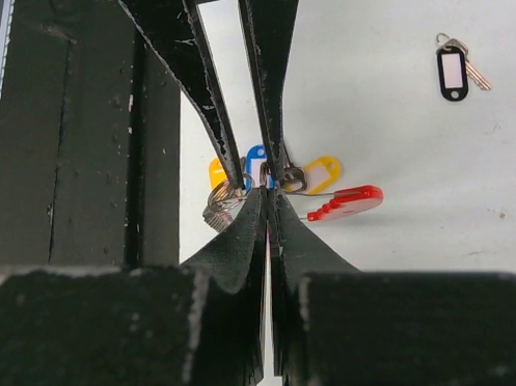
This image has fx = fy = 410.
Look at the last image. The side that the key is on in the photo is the right.
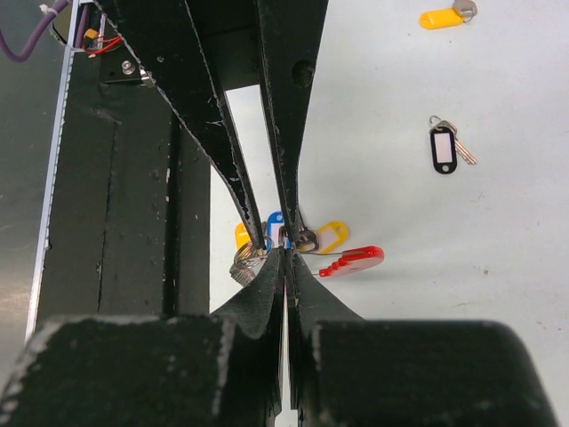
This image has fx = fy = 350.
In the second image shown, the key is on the right.
